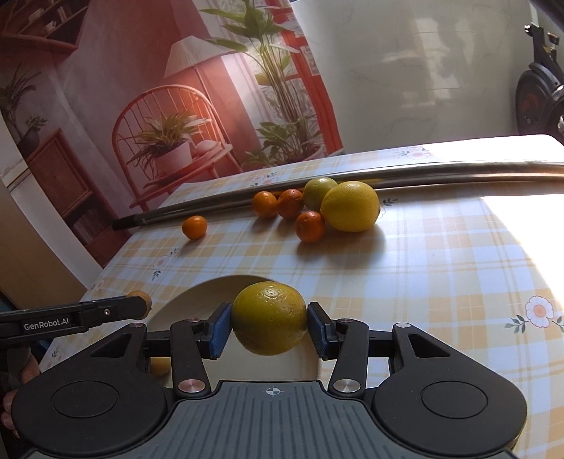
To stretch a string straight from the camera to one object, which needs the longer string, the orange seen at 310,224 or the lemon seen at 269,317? the orange
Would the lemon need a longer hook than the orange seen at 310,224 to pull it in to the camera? no
